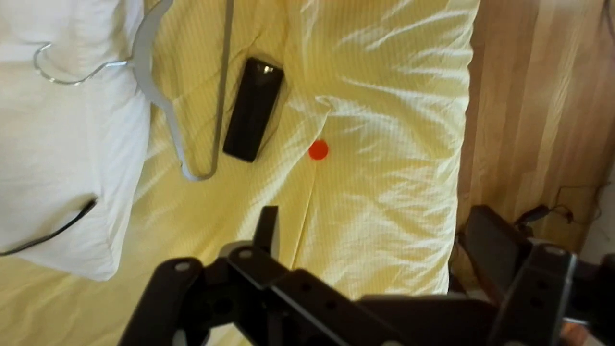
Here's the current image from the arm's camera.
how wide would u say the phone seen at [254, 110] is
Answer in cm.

5.5 centimeters

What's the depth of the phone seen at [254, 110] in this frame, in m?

0.521 meters

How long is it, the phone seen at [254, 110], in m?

0.158 meters

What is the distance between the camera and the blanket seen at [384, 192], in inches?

24.1 inches

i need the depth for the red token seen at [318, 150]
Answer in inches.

22.5 inches

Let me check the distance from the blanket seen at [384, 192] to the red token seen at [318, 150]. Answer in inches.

5.6 inches

